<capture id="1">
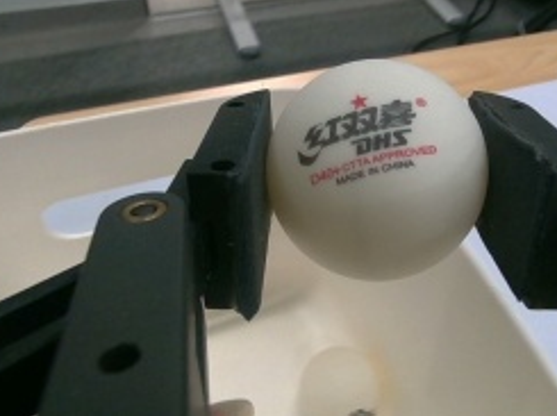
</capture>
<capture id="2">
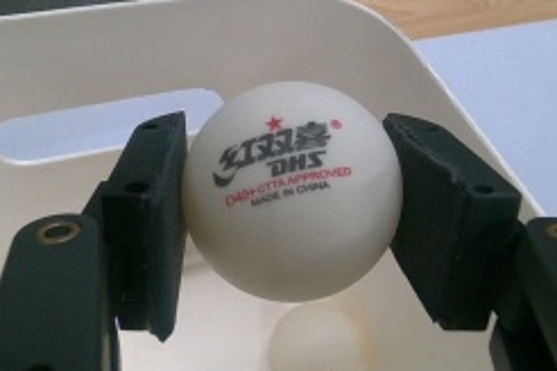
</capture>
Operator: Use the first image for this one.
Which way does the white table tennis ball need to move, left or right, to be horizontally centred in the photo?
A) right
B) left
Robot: B
